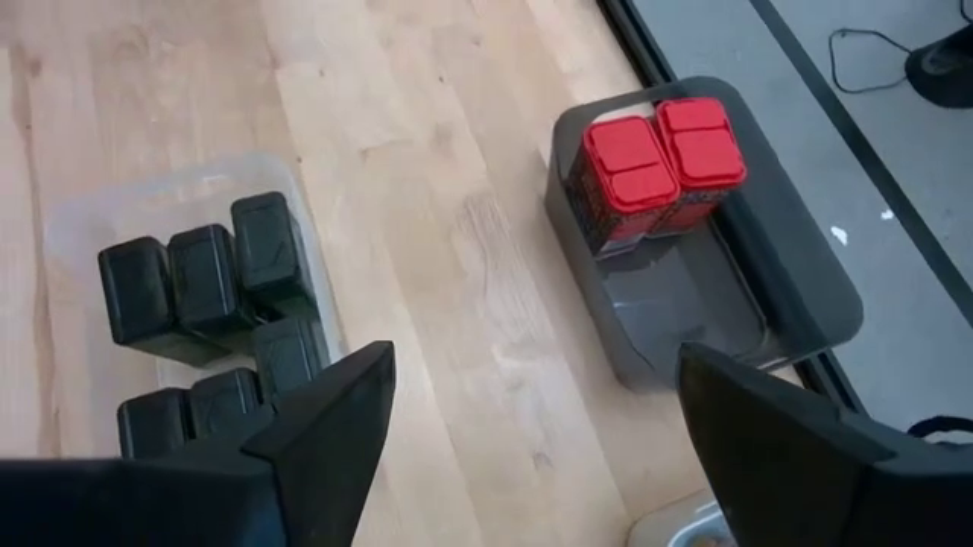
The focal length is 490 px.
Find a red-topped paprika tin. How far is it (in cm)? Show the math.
Position in the image: (624, 187)
Opposite edges: (571, 202), (667, 164)
Apparent span = sqrt((667 - 571)**2 + (202 - 164)**2) = 103 px
True span ~ 6.7 cm
Depth = focal length * true span / apparent span = 490 * 6.7 / 103 = 31.9 cm
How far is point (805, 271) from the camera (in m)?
0.315
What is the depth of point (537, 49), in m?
0.440
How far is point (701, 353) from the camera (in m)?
0.096
